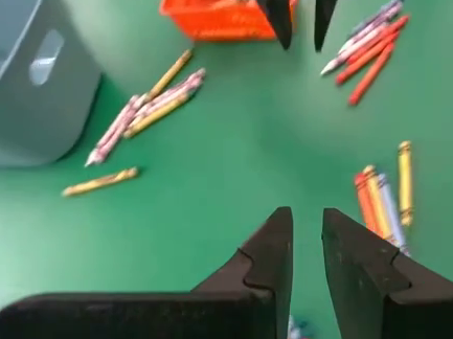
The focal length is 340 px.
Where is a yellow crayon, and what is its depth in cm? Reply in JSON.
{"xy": [405, 145], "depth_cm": 31.1}
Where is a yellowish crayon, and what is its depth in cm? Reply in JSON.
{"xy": [370, 172], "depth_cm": 30.7}
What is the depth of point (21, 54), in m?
0.288
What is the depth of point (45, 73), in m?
0.329
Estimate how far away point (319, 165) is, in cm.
32.5
